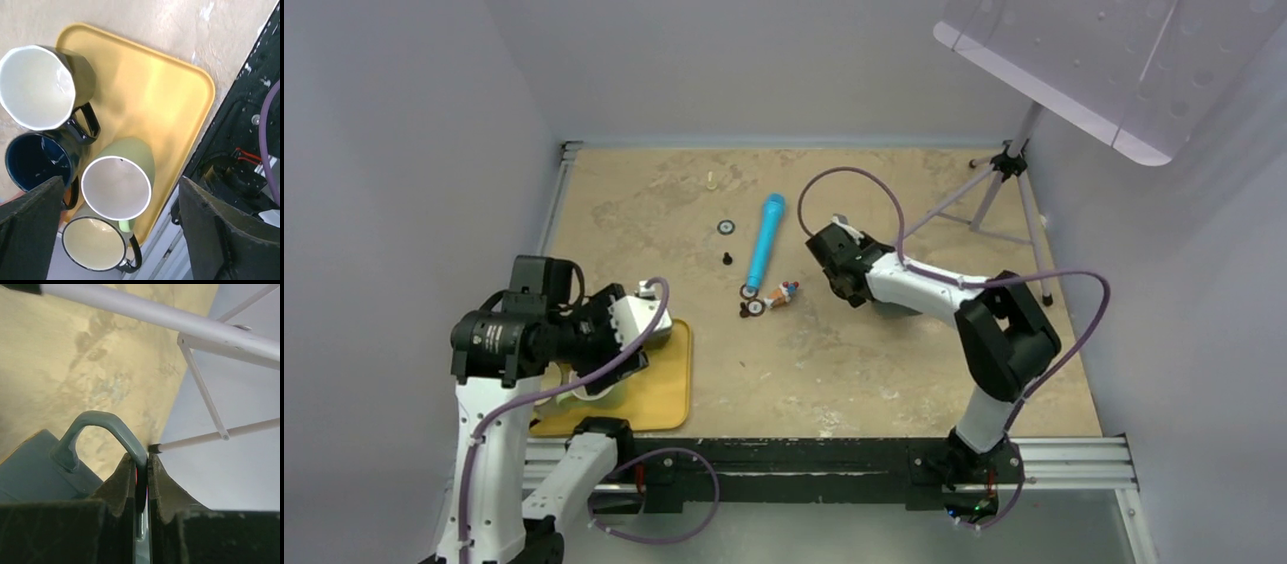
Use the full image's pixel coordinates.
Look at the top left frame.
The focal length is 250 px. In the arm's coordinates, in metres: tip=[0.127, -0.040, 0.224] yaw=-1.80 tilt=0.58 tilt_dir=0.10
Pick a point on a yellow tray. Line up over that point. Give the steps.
Yellow tray: at (158, 88)
Going straight down, the gripper lands at: (158, 115)
Offset right in the picture ≈ -0.003 m
Offset up in the picture ≈ 0.037 m
Picture right, in the arm's axes = (cos(yaw), sin(yaw)) = (cos(-1.80), sin(-1.80)) = (-0.227, -0.974)
Picture up, in the arm's axes = (-sin(yaw), cos(yaw)) = (0.974, -0.227)
Move = offset right × picture right + offset up × picture up = -0.003 × (-0.227, -0.974) + 0.037 × (0.974, -0.227) = (0.037, -0.005) m
Target = tip + move = (0.127, -0.040) + (0.037, -0.005) = (0.164, -0.045) m
Length of the move = √(0.037² + (-0.005)²) = 0.037 m
Lined up before the move (within 0.02 m)? 0.037 ≥ 0.02, so no
